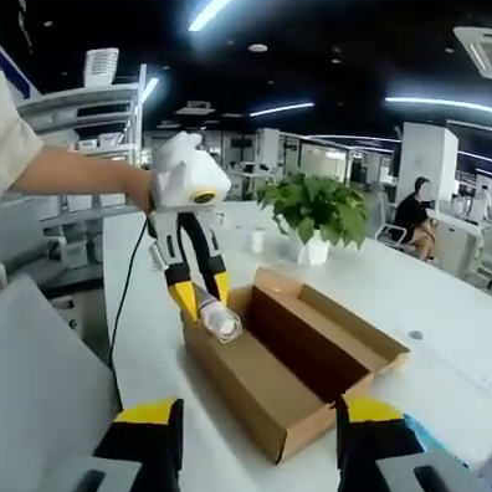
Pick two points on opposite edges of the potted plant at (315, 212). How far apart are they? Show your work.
Actual span ~ 23.5 cm
Edges: (299, 174), (330, 245)
Apparent span = sqrt((330 - 299)**2 + (245 - 174)**2) = 77 px
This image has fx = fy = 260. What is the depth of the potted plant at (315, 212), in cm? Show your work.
Depth = focal length * actual span / apparent span = 260 * 23.5 / 77 = 79.4 cm
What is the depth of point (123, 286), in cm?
66.5
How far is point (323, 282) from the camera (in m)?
0.76
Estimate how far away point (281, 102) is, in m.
4.78
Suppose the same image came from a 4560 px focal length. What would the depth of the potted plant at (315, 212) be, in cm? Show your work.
Depth = focal length * actual span / apparent span = 4560 * 23.5 / 77 = 1391.7 cm
